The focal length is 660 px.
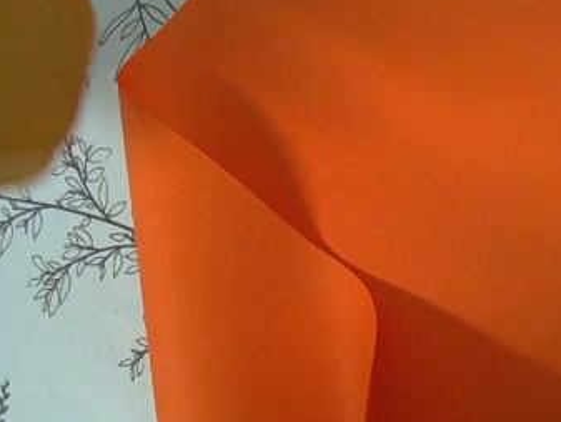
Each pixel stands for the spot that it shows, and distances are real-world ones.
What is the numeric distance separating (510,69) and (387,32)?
0.067 ft

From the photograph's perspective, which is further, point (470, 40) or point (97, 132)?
point (97, 132)

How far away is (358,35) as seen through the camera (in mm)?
105

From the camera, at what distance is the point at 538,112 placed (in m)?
0.090

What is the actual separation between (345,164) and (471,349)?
1.35 inches

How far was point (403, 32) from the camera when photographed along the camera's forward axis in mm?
101

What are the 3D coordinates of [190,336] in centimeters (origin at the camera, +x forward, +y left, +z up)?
(10.9, 1.4, -2.1)

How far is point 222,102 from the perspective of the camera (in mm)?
115

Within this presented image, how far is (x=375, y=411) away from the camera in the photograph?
0.094 meters

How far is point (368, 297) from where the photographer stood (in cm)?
9.8

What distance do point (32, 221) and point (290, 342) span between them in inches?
2.35

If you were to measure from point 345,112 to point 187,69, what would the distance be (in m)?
0.032

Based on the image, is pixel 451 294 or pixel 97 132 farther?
pixel 97 132

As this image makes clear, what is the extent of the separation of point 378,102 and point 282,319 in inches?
1.45

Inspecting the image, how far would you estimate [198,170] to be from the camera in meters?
0.114

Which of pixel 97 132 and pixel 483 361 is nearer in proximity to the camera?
pixel 483 361

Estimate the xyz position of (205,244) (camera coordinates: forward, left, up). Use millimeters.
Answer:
(111, 12, -6)

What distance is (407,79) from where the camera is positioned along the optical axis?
0.329ft

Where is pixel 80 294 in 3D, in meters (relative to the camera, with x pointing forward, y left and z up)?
(0.123, 0.036, -0.015)

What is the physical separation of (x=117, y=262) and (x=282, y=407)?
41 millimetres

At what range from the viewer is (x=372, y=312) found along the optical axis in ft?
0.318
